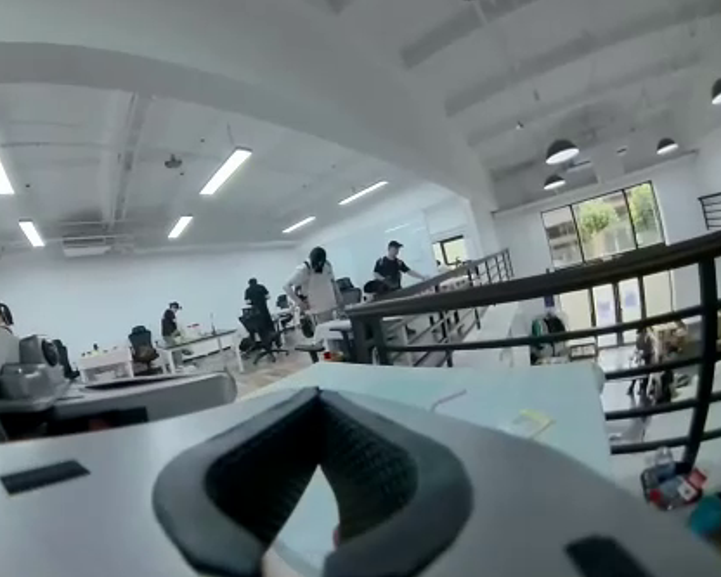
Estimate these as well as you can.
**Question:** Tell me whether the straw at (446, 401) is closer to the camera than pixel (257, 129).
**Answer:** yes

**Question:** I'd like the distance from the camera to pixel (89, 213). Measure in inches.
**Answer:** 137.3 inches

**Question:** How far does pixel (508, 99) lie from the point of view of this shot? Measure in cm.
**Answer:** 367.3 centimetres

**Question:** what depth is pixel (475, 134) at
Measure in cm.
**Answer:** 475.2 centimetres

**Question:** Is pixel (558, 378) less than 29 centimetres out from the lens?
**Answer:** no

